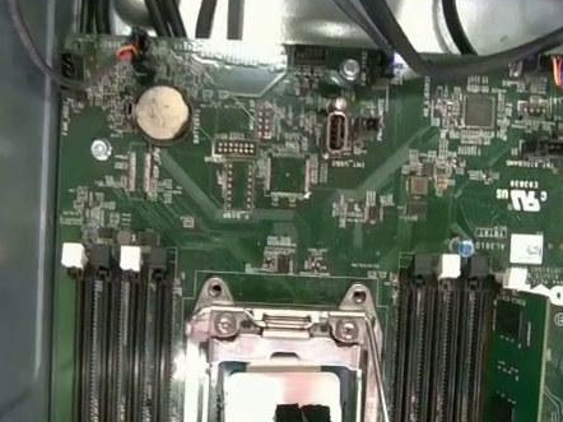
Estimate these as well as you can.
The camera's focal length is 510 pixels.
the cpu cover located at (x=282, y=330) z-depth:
19.0 centimetres
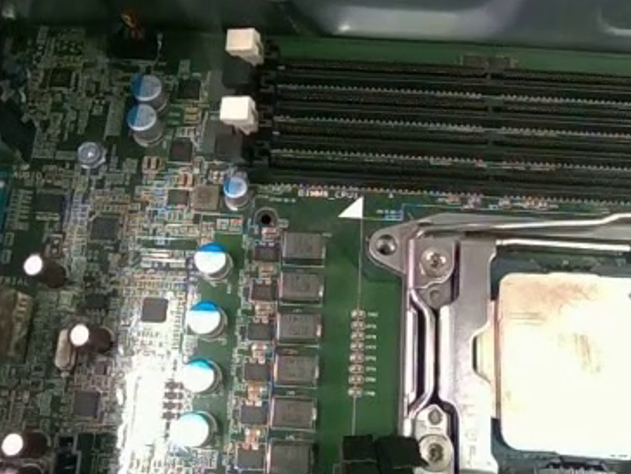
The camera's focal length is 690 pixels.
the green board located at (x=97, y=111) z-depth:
19.4 centimetres
